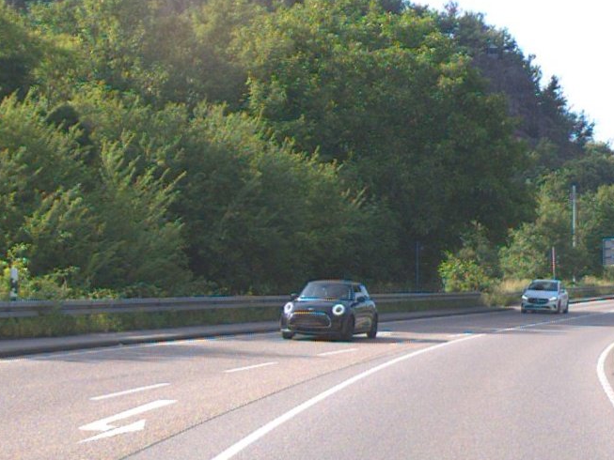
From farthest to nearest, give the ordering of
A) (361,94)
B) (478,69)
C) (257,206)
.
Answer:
(478,69) → (361,94) → (257,206)

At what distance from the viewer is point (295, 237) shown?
169ft

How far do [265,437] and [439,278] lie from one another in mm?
55041

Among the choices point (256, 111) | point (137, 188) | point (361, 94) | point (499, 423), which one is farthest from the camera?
point (361, 94)

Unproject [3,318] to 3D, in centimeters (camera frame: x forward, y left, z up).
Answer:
(3061, 594, -167)

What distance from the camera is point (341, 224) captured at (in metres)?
58.6

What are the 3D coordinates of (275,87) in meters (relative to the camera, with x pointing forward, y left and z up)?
(57.95, 1.15, 5.11)

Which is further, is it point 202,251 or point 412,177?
point 412,177

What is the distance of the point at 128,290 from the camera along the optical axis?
39280mm

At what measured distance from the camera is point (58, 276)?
3139 cm

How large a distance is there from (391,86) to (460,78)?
9.87ft

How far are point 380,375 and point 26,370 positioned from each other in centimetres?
544

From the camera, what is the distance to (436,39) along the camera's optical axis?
70.1 m

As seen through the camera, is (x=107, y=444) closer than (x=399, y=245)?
Yes

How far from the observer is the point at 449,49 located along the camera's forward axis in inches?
2787

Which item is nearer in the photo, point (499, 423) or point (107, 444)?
point (107, 444)

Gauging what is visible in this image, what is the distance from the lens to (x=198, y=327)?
129 feet

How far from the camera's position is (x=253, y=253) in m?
48.1

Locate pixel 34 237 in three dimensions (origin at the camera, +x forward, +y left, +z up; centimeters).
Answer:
(3721, 650, -19)

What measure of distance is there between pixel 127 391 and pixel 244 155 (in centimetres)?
2843

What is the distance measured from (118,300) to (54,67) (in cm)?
1567

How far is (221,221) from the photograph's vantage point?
46.0 m

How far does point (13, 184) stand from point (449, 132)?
32523 millimetres
